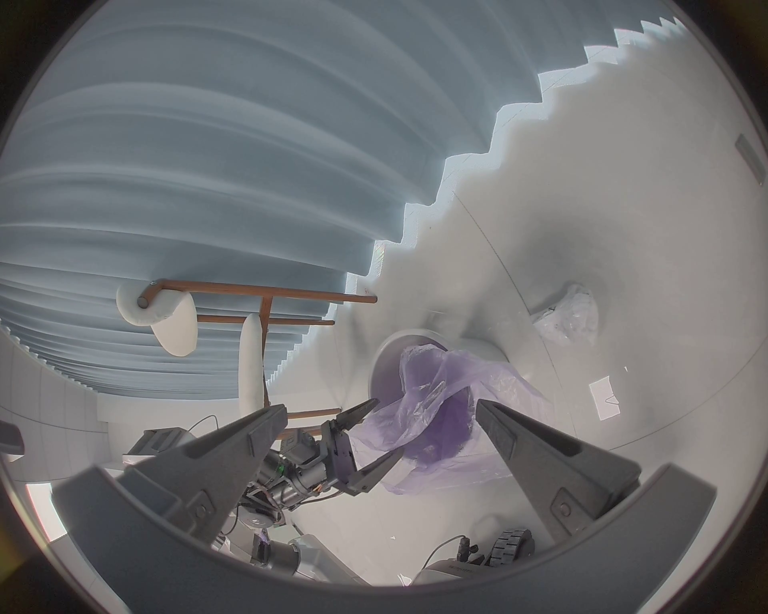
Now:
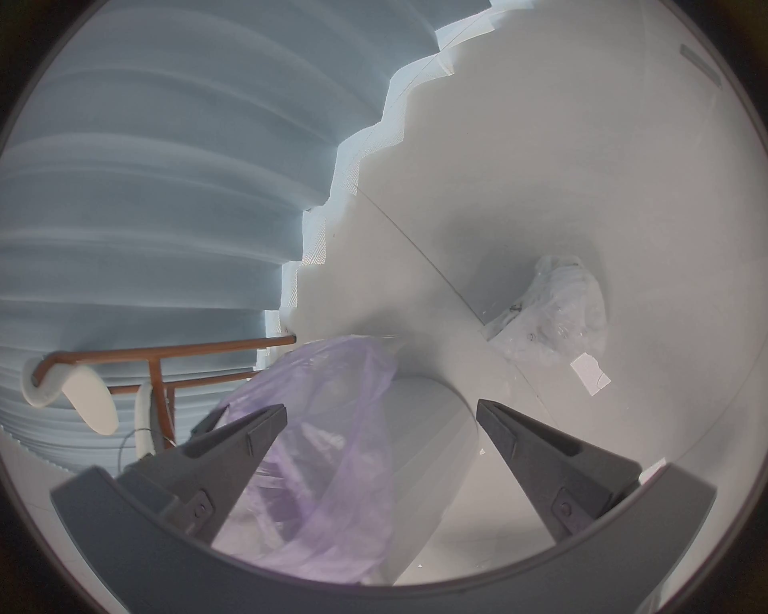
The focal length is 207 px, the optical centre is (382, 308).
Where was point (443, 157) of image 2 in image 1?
[528, 199]
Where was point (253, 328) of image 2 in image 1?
[335, 285]
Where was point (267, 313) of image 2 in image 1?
[348, 275]
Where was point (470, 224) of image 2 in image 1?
[536, 252]
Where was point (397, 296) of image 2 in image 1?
[476, 285]
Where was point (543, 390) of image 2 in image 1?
[556, 360]
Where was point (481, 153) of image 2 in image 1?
[553, 206]
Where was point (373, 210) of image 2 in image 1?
[468, 219]
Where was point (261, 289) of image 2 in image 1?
[355, 257]
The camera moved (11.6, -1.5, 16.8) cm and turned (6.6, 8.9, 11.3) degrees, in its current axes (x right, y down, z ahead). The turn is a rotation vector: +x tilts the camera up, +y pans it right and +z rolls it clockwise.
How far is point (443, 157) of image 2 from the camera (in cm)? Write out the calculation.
Match in image 1: (528, 199)
Lens distortion: too large to triangulate
Depth by eye ≈ 26.7 cm
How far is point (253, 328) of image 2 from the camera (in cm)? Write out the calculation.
Match in image 1: (335, 285)
Lens distortion: too large to triangulate
Depth by eye ≈ 64.3 cm
